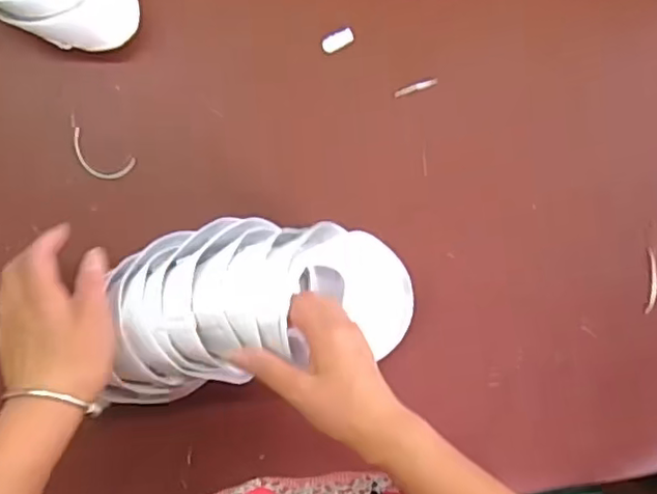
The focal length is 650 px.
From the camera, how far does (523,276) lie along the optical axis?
672mm

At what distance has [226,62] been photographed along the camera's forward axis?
61.8cm

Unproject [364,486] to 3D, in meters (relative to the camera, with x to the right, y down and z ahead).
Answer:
(0.027, 0.181, 0.494)

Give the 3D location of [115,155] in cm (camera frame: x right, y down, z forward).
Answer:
(-19.6, -8.5, 60.3)

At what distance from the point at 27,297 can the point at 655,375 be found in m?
0.598

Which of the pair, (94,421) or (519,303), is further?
(519,303)

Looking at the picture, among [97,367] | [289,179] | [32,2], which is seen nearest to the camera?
[97,367]

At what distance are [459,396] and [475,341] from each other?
0.187 ft

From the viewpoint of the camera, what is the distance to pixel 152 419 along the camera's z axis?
0.588 m

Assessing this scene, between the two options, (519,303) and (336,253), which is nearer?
(336,253)

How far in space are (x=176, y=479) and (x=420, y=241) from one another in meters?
0.323

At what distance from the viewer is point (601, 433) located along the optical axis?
66.6cm

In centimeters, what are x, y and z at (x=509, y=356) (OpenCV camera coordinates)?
(18.5, 11.2, 66.7)

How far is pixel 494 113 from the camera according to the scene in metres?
0.666

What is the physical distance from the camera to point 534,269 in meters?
0.673

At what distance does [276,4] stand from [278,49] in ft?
0.141

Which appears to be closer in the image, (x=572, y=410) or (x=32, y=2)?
(x=32, y=2)

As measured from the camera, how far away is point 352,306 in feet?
1.936

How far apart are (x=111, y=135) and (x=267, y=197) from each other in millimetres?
154

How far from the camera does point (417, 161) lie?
2.142ft

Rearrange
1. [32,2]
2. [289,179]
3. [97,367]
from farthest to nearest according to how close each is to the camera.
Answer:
[289,179] → [32,2] → [97,367]

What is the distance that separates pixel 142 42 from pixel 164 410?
1.109 ft

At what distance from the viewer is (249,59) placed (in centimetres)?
62.4
